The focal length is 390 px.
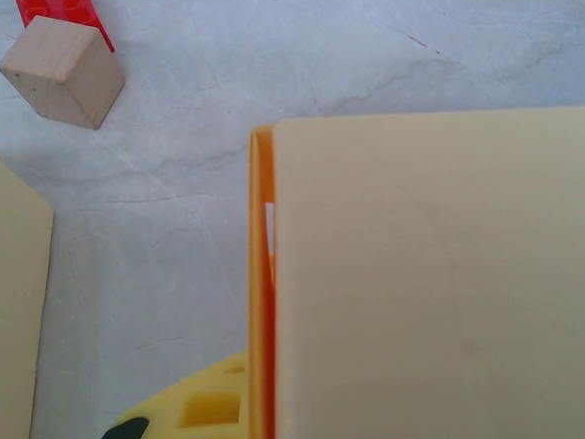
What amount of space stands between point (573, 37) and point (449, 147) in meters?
0.203

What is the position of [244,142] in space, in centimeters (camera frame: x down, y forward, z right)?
(-3.3, 16.9, -2.1)

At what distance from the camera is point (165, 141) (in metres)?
0.169

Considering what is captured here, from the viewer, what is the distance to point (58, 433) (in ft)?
0.399

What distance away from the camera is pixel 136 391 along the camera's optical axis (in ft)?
0.418

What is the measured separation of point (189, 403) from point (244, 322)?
7.2 cm

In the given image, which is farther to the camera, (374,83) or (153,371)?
(374,83)

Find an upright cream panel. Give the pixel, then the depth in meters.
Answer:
[435,285], 0.042 meters

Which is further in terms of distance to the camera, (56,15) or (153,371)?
(56,15)

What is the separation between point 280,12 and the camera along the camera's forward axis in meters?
0.203

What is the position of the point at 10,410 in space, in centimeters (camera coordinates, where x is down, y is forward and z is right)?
(5.9, 11.5, -8.7)

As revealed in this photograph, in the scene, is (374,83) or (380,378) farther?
(374,83)

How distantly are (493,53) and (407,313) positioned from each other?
7.67 inches

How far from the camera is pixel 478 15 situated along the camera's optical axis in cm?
20.2

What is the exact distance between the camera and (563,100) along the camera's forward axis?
7.07 inches

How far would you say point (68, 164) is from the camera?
0.164 metres

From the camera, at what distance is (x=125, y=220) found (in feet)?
0.502
